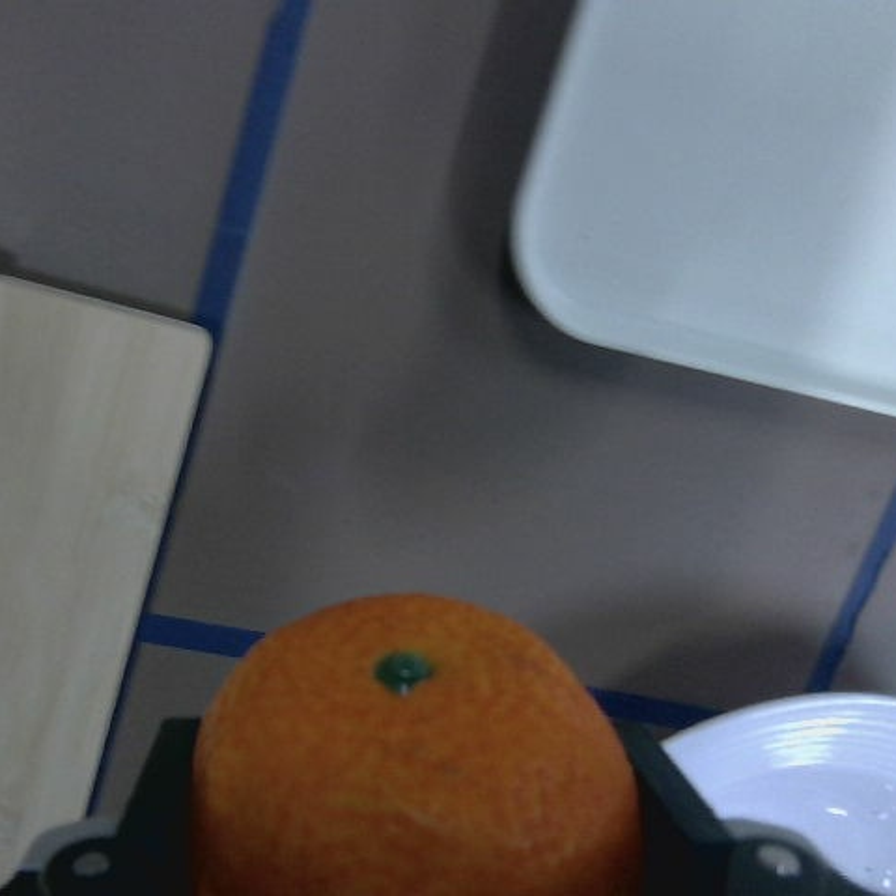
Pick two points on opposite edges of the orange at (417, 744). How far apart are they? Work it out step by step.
Real size ≈ 6.3 cm
Endpoints: (198, 744), (620, 744)
Size in the image = 620 - 198 = 422 px
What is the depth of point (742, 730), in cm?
26.7
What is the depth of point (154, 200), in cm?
23.0
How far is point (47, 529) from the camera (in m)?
0.243
